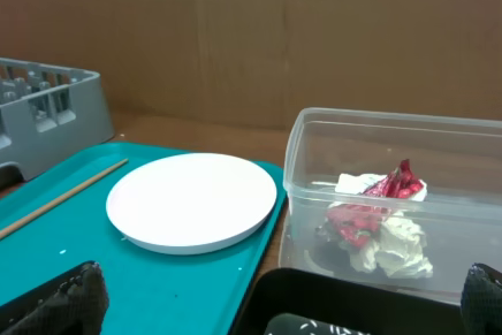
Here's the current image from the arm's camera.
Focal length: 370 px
With the gripper as reference, the teal tray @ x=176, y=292 sits to the left.
Seen from the wrist camera, the plate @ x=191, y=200 is offset from the fingertips by 4.2 inches left.
In the gripper frame, the vertical correction needed to align with the teal tray is 6.9 inches down.
